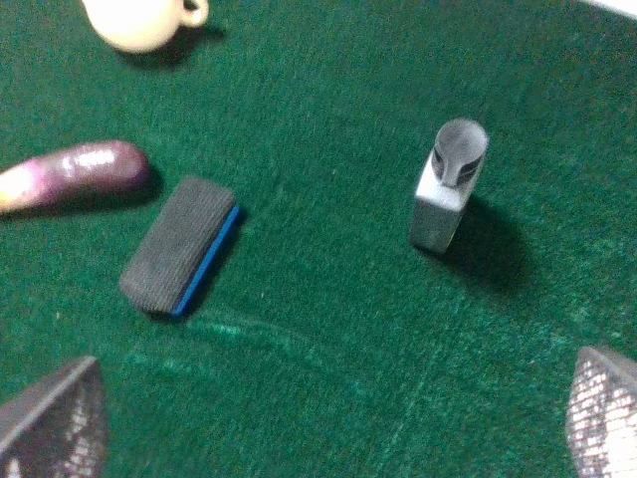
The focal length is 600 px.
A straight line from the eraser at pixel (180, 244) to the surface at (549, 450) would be 12.9in long.
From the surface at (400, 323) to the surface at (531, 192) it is 6.3in.
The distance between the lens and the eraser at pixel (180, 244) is 19.6in.
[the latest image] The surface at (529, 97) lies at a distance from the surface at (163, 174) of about 13.2in.
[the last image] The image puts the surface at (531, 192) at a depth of 20.2in.
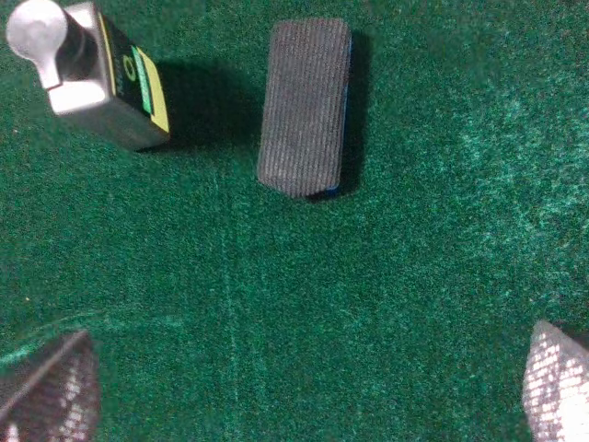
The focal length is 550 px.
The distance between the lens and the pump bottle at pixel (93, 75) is 12.1in.
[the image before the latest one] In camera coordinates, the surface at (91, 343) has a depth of 20.0in.
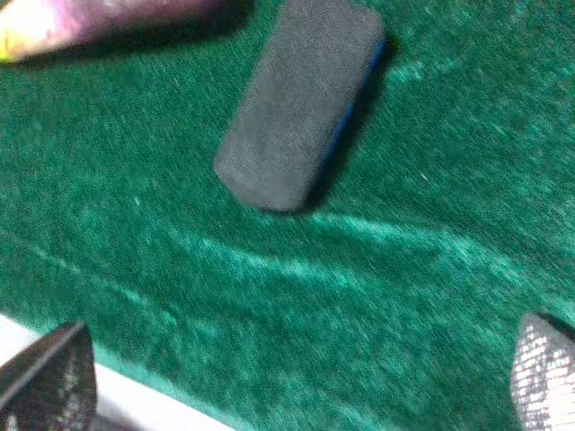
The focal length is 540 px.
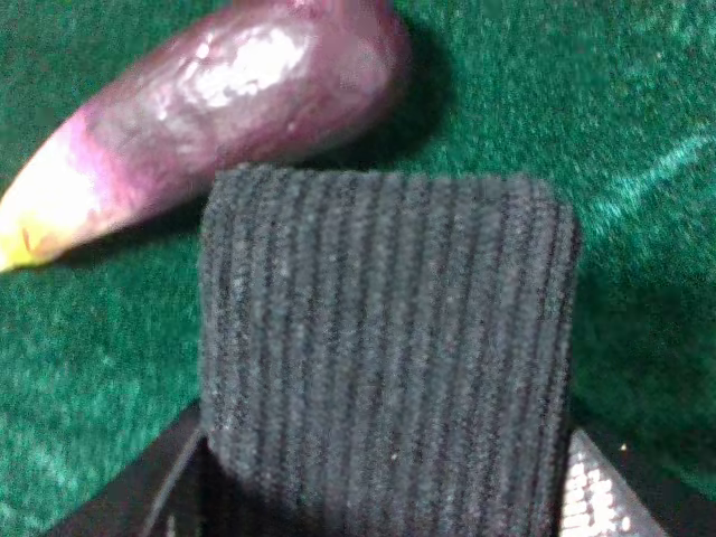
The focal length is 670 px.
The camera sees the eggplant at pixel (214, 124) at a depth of 6.8in.
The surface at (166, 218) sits 9.0in from the camera.
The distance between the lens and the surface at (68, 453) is 10.3in.
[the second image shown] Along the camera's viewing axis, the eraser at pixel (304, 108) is 14.4in out.
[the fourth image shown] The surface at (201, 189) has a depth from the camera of 7.5in.
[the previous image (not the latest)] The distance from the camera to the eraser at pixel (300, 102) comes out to 11.0in.
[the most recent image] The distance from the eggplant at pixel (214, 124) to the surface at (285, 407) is 4.0in.
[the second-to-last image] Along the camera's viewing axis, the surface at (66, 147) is 13.5in out.
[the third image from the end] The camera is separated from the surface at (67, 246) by 16.2in.
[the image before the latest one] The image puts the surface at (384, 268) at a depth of 12.4in.
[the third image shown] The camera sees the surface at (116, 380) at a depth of 14.6in.
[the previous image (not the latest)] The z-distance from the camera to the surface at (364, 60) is 10.7in.
